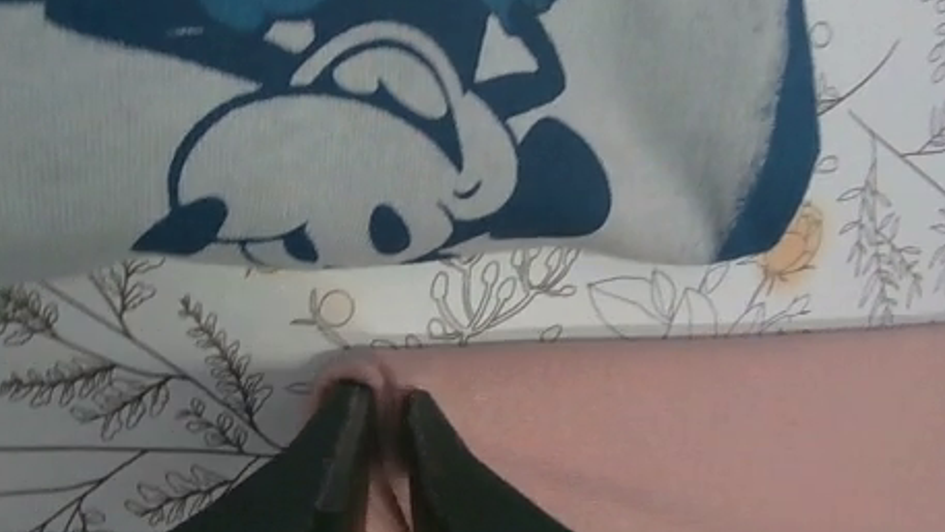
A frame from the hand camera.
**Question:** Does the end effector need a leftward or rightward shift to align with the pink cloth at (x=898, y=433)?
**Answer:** Right.

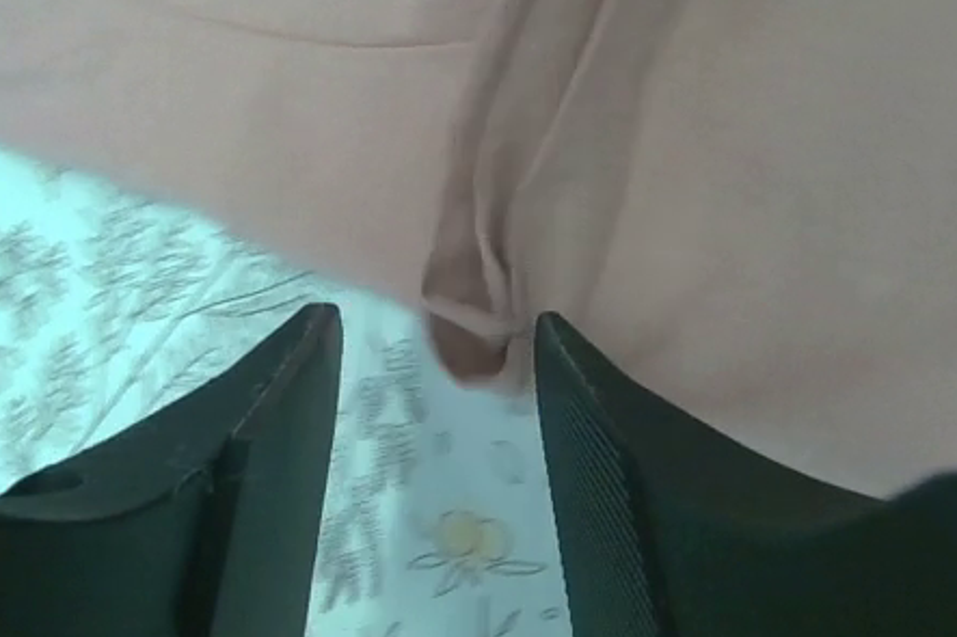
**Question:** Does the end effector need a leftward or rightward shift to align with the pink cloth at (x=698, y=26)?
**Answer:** Right.

